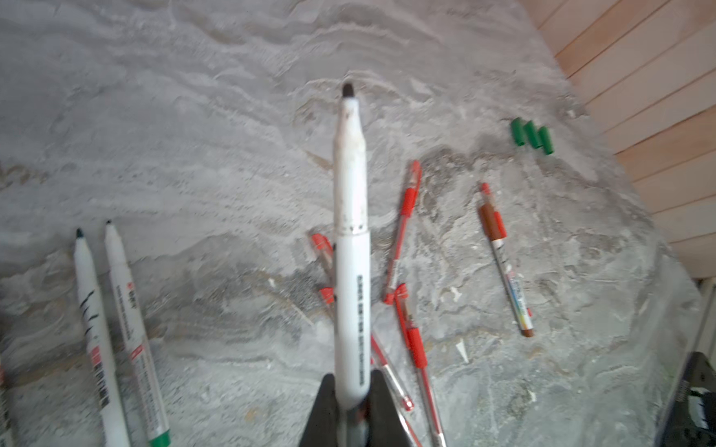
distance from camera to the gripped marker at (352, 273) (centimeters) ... 7.3
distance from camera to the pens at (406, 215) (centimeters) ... 26.7
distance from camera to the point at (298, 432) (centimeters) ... 18.0
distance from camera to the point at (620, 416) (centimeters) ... 31.3
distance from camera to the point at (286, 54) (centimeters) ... 27.7
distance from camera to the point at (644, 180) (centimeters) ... 56.2
